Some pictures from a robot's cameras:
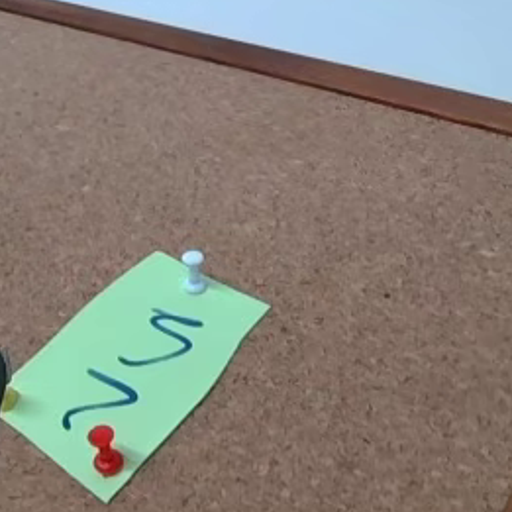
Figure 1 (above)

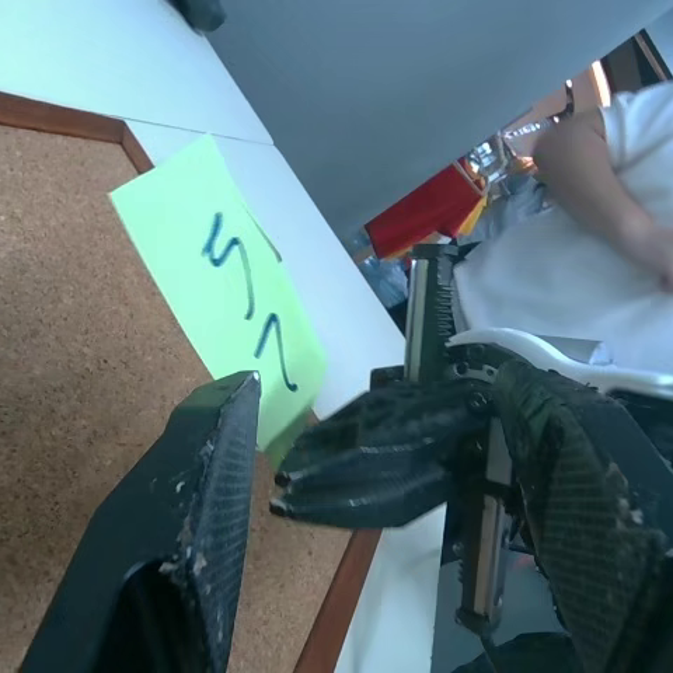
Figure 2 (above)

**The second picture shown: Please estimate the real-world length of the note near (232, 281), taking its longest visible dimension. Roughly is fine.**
7cm

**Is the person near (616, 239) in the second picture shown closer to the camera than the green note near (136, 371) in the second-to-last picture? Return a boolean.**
False

